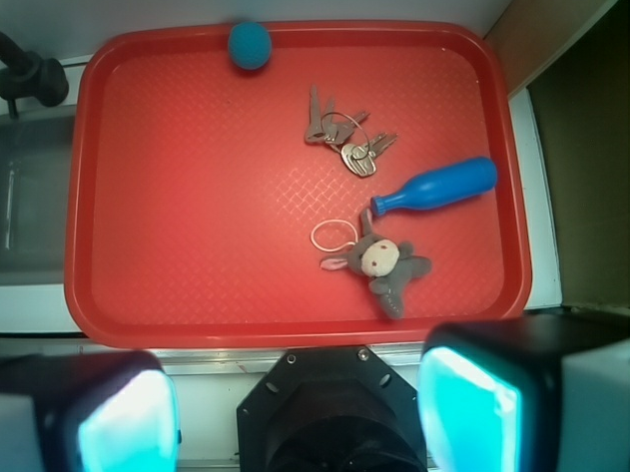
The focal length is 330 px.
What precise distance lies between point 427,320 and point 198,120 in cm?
28.8

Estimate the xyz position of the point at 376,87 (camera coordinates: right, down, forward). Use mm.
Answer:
(62, -149, 328)

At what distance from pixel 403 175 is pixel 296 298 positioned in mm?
155

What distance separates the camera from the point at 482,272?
0.309m

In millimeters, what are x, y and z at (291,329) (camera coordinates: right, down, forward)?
(-21, 82, 286)

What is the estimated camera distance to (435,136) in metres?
0.324

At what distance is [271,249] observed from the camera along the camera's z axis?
0.993ft

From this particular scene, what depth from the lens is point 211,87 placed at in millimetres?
320

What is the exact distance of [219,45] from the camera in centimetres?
32.2

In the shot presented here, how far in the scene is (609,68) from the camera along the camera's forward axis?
0.803 feet

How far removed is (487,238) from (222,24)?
335mm

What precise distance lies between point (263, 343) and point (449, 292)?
0.576ft

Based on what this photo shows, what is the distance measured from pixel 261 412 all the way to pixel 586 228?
0.325 meters

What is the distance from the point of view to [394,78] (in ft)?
1.085

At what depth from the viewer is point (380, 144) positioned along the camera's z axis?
0.320 meters

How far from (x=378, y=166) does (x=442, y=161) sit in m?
0.063

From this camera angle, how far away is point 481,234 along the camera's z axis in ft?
1.028

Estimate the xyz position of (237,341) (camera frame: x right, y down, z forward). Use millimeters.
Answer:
(-66, 91, 277)
